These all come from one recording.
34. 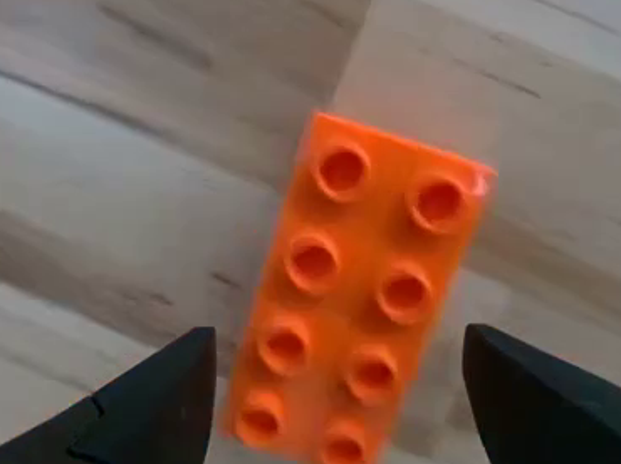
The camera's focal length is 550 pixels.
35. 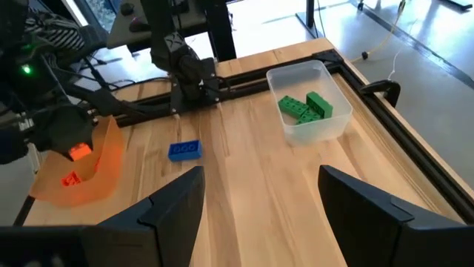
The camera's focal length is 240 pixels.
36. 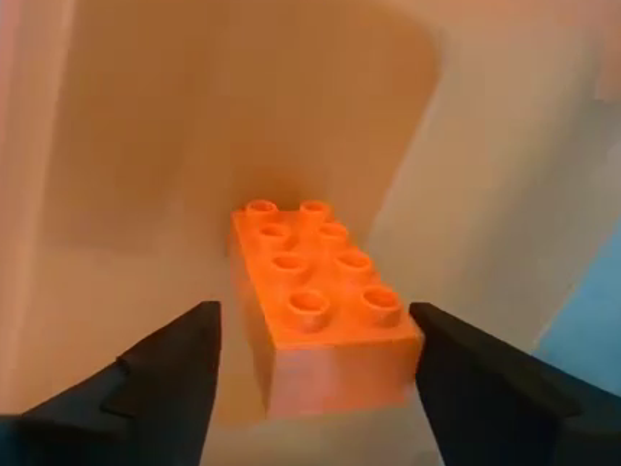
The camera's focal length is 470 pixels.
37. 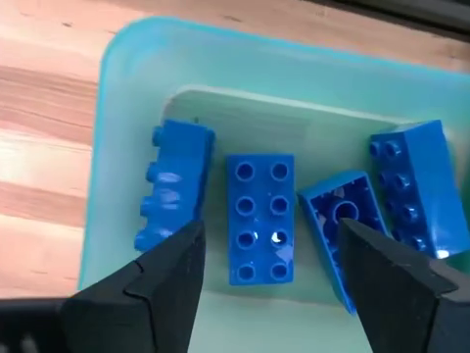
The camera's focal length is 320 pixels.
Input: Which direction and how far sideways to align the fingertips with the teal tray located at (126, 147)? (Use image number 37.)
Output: 2.9 in left
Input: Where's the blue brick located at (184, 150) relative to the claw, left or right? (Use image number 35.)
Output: Left
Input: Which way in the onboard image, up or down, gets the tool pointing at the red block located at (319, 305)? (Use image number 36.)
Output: Up
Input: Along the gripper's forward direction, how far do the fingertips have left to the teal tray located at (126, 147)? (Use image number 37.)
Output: 2.7 in
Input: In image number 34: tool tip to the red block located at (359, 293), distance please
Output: 0.6 in
